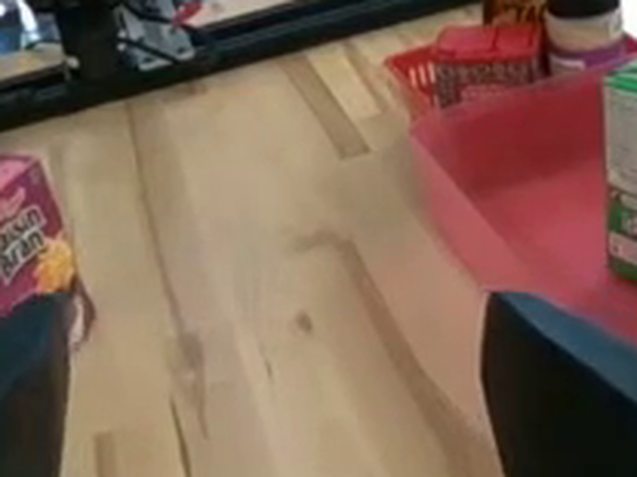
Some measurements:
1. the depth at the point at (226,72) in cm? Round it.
88 centimeters
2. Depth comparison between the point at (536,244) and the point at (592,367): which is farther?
the point at (536,244)
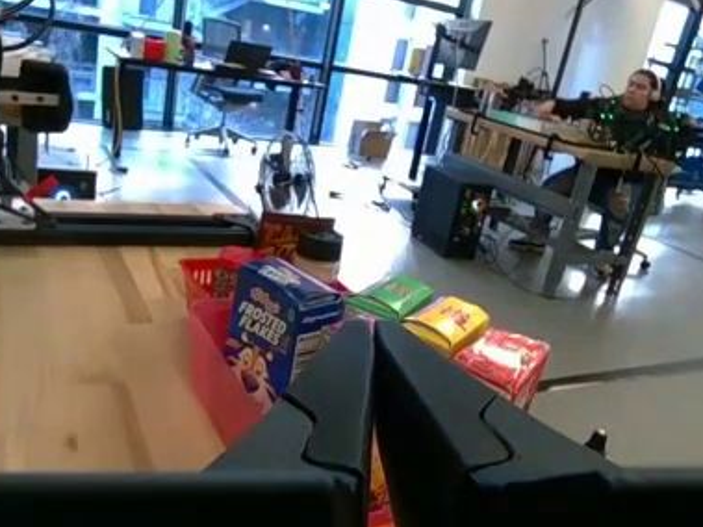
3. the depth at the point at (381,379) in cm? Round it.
9 centimeters
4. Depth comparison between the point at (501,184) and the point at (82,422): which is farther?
the point at (501,184)
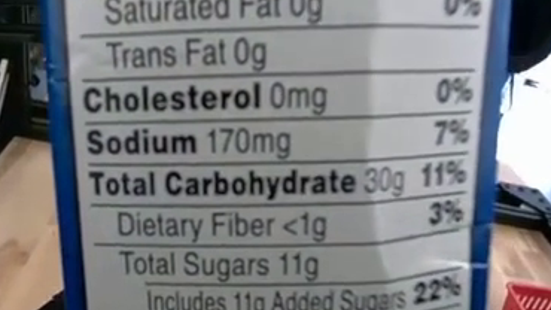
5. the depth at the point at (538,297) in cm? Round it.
50 centimeters
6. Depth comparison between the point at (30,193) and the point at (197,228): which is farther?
the point at (30,193)
